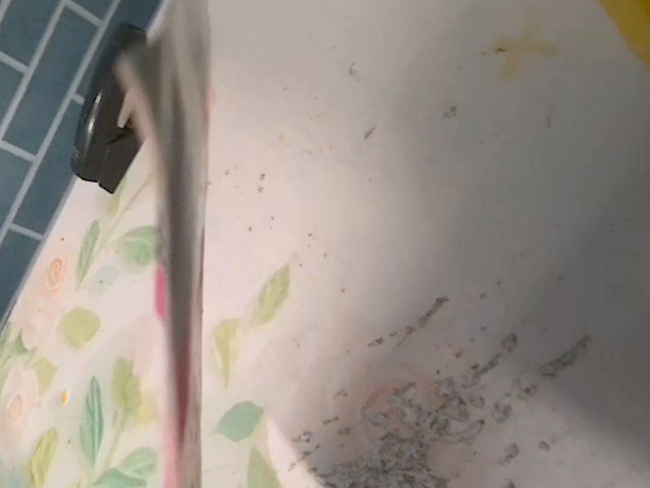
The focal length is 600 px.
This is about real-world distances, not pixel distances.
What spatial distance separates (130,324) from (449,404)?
0.631 feet

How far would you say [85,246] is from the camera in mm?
399

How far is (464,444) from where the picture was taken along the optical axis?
21.4cm

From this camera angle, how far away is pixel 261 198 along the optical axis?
303 mm

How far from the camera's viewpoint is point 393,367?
0.774 ft

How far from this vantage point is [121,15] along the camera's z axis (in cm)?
48.2

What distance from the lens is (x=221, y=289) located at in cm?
30.2

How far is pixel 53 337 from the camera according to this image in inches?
15.32

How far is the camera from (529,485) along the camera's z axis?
20.1 centimetres

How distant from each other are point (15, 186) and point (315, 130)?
320 mm

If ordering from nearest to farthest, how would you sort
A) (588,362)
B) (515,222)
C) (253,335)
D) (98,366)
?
(588,362), (515,222), (253,335), (98,366)

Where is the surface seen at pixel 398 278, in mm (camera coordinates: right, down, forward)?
(24, 12, 246)

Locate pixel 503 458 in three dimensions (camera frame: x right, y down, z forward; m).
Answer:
(0.049, 0.060, 0.207)

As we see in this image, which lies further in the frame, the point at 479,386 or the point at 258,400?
the point at 258,400

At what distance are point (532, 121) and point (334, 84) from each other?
3.75 inches

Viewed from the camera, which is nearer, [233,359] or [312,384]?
[312,384]

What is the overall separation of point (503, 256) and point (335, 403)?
79mm

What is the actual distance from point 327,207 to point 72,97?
0.314 m

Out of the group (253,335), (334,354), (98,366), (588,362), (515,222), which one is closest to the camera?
(588,362)

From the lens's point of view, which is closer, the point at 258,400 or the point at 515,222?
the point at 515,222

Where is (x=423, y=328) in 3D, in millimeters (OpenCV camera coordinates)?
(31, 28, 234)

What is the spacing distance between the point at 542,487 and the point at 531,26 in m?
0.146

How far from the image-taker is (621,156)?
21.3 centimetres
